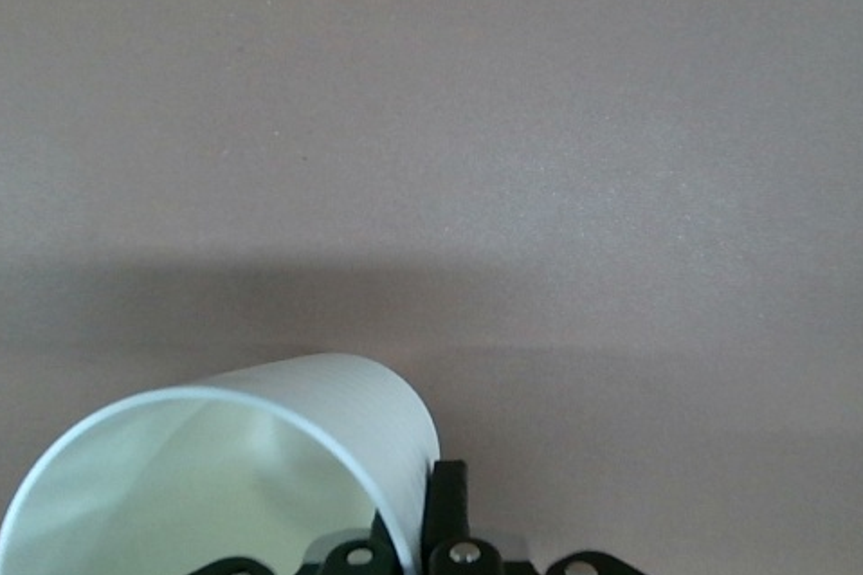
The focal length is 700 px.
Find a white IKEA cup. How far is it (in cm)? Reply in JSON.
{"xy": [262, 460], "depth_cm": 20.3}
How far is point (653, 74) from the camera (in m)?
0.233
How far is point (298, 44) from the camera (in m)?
0.231
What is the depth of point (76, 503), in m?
0.142
